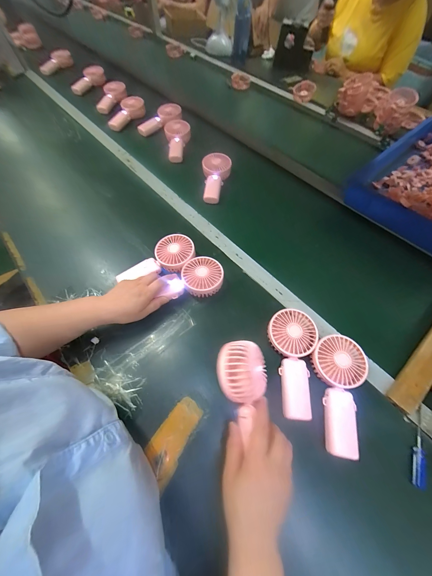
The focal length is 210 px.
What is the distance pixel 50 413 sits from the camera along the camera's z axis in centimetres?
21.6

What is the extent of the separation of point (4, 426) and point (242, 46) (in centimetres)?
159.5

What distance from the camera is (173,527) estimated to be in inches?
13.02

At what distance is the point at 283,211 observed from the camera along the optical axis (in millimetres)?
598

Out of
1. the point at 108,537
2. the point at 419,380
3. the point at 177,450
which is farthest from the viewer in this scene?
the point at 419,380

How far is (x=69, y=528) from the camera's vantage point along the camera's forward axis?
6.53 inches

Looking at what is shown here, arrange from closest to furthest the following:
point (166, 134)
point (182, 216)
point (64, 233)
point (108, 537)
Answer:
point (108, 537)
point (182, 216)
point (166, 134)
point (64, 233)

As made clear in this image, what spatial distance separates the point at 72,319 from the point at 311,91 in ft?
4.001

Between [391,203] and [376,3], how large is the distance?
3.577 feet

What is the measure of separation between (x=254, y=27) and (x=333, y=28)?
403mm

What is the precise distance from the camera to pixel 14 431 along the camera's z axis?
191mm

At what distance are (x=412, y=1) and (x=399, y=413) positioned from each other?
1541 millimetres

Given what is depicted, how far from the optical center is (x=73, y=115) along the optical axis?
0.813m

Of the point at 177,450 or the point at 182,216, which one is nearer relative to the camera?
the point at 177,450

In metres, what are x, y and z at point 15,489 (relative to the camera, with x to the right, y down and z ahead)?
(-0.153, 0.154, 0.164)

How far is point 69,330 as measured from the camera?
1.188 ft

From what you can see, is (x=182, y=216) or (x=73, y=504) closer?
(x=73, y=504)

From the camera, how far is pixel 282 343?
38.5cm

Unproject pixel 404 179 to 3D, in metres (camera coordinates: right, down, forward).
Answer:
(0.560, -0.322, 0.634)

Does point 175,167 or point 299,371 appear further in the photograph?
point 175,167

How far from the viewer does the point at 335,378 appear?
1.170 ft

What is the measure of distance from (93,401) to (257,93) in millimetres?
1280

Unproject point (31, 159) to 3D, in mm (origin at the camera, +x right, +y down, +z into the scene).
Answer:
(-839, -588, 976)
